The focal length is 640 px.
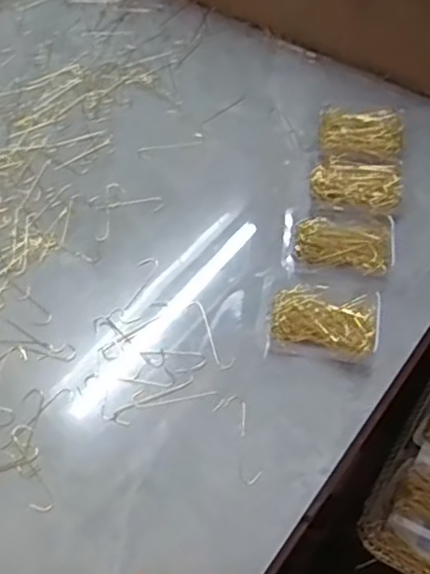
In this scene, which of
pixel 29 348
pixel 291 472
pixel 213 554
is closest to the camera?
pixel 213 554

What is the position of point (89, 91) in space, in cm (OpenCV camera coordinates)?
(-12.5, -19.3, 66.0)

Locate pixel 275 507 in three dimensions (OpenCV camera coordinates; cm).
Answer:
(3.8, 13.9, 39.7)

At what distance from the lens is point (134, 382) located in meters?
0.452

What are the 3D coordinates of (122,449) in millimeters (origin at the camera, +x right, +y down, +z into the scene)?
(-62, 109, 420)

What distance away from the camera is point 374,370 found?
18.03 inches

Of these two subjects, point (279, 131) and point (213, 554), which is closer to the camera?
point (213, 554)

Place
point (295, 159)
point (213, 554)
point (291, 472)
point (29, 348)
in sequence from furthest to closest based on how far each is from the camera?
point (295, 159) > point (29, 348) > point (291, 472) > point (213, 554)

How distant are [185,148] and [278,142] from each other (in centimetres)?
8.6

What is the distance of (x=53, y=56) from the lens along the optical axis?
690 millimetres

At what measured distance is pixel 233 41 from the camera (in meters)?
0.697

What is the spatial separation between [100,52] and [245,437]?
0.464m

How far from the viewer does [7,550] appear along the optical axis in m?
0.379

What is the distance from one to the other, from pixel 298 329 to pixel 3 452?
22.1cm

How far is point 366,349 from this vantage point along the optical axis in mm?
450

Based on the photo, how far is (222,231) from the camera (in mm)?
527

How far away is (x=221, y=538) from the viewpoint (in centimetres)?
38.1

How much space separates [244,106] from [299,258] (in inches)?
8.41

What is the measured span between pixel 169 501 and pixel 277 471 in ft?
0.240

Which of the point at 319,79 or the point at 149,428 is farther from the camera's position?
the point at 319,79

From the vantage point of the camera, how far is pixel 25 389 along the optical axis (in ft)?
1.460

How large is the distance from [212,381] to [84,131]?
0.295 metres

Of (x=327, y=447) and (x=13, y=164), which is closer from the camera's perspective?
(x=327, y=447)
